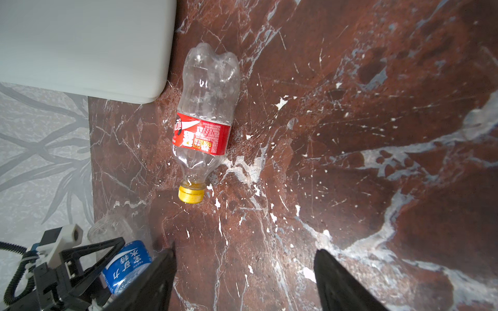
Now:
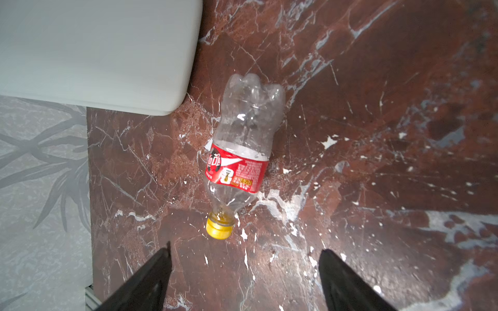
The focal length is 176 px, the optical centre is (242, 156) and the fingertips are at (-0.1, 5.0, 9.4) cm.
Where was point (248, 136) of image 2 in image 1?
[205, 100]
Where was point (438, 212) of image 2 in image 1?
[370, 150]
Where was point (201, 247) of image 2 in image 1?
[184, 223]
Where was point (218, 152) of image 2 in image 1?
[179, 117]
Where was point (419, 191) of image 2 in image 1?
[355, 134]
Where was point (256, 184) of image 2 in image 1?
[216, 146]
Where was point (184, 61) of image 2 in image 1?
[161, 49]
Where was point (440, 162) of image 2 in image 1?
[369, 103]
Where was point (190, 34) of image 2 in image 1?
[166, 25]
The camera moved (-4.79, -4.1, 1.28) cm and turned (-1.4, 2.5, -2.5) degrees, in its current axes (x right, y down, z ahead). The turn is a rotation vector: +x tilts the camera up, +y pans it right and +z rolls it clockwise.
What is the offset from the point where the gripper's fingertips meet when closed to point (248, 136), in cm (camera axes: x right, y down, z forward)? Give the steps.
In image 1: (205, 100)
Lens distortion: small
Corrected for the turn = (205, 100) rotated by (1.4, -2.5, 2.5) degrees = (199, 93)
Parallax in x = 199 - 248 = -49 px
Pixels from centre = 199 - 242 = -43 px
Depth = (focal length * move right - pixels from centre * move ahead) / parallax = (176 * (-4.79) - (-43) * 1.28) / (-49) = (-843.04 - (-55.04)) / (-49) = -788 / (-49) = 16.1 cm
Right of the camera = (x - centre x) * depth / focal length = (248 - 242) * 16.1 / 176 = 0.5 cm
Down from the camera = (y - centre y) * depth / focal length = (136 - 156) * 16.1 / 176 = -1.8 cm
From the fingertips = (right, down, depth) - fingertips = (0.5, -1.8, 16.1) - (-0.1, 5.0, 9.4) = (0.6, -6.8, 6.7) cm
Would closing now pinch that exact spot? no
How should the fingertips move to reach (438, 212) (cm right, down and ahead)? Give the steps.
In image 1: (370, 150)
Lens distortion: small
Corrected for the turn = (370, 150) rotated by (1.4, -2.5, 2.5) degrees = (359, 151)
Parallax in x = 359 - 438 = -79 px
Pixels from centre = 359 - 242 = 117 px
Depth = (focal length * move right - pixels from centre * move ahead) / parallax = (176 * (-4.79) - 117 * 1.28) / (-79) = (-843.04 - 149.76) / (-79) = -992.8 / (-79) = 12.6 cm
Right of the camera: about 14.1 cm
Down from the camera: about 3.7 cm
From the fingertips = (right, down, depth) - fingertips = (14.1, 3.7, 12.6) - (-0.1, 5.0, 9.4) = (14.2, -1.3, 3.2) cm
Would closing now pinch that exact spot? no
